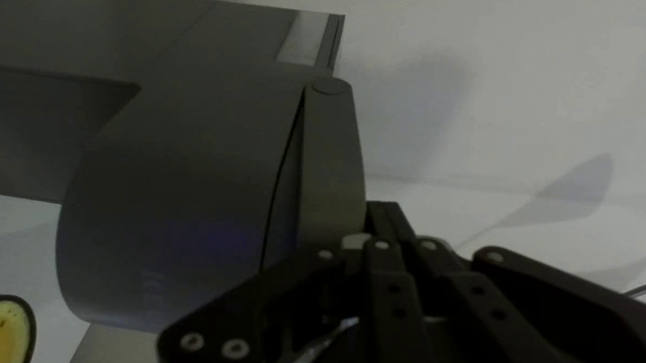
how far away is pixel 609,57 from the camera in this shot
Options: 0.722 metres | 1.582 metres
0.722 metres
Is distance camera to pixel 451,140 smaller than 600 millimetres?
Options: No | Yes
No
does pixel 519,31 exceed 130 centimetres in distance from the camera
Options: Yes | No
No
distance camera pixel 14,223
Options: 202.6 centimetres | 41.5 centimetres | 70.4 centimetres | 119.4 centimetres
41.5 centimetres
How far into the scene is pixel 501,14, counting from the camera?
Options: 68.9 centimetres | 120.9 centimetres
68.9 centimetres
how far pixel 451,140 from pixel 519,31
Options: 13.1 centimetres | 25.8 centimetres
25.8 centimetres
